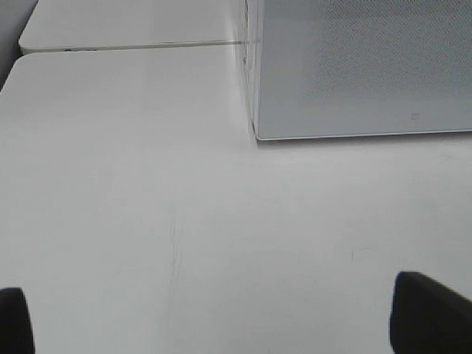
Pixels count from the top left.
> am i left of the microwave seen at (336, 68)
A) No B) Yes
B
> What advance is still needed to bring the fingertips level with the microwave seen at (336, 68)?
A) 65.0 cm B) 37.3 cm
B
